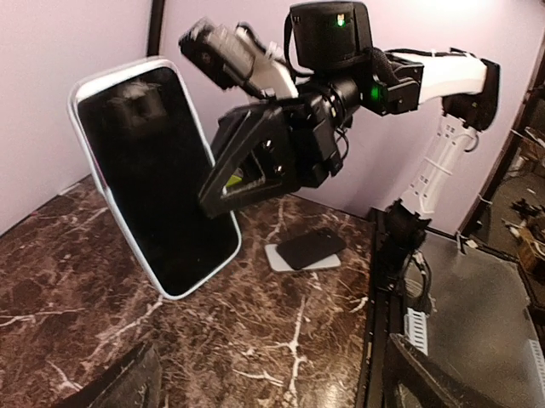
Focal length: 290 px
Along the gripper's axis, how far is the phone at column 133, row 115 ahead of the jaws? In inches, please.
3.5 in
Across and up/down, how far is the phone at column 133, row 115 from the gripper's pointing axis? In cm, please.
7.6 cm left and 7.4 cm up
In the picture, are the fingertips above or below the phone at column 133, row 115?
below
